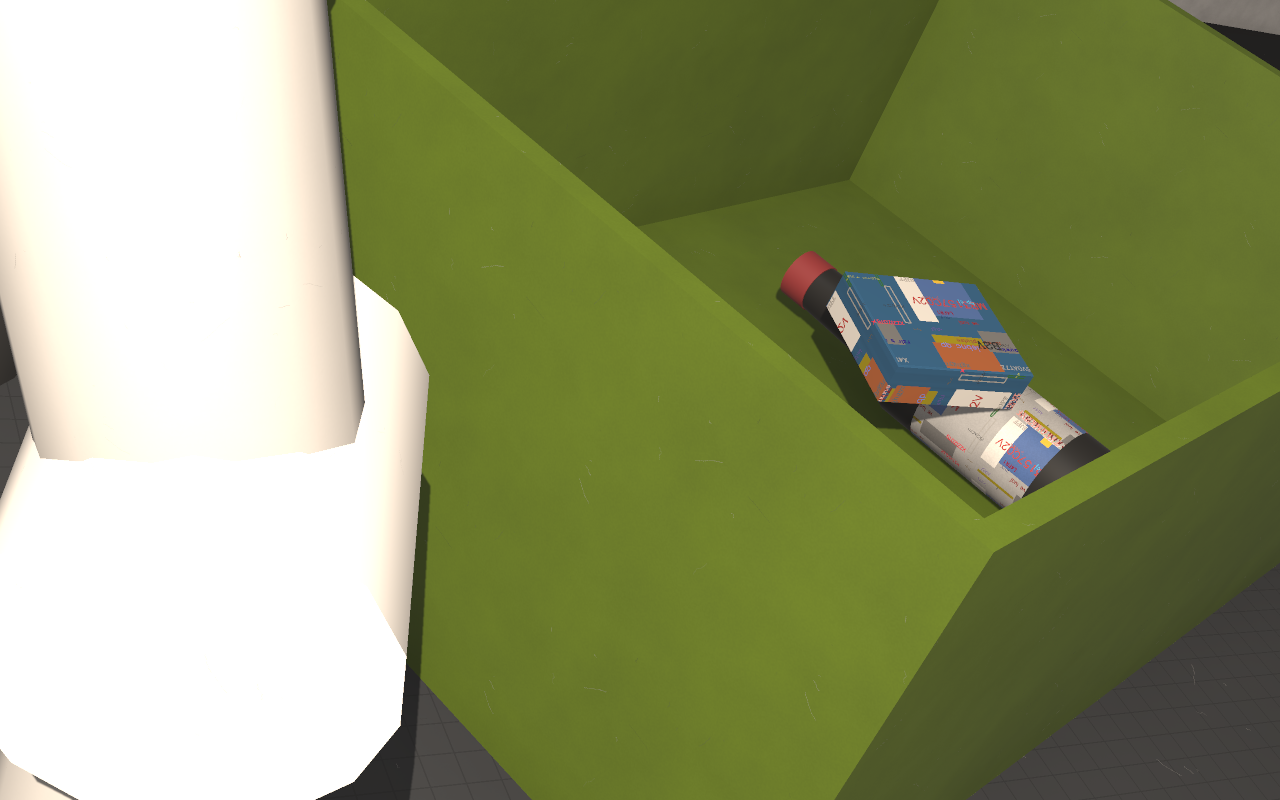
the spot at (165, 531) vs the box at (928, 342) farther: The box at (928, 342).
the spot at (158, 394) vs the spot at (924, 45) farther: The spot at (924, 45).
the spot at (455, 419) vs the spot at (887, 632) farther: The spot at (455, 419).
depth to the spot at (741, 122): 105 cm.
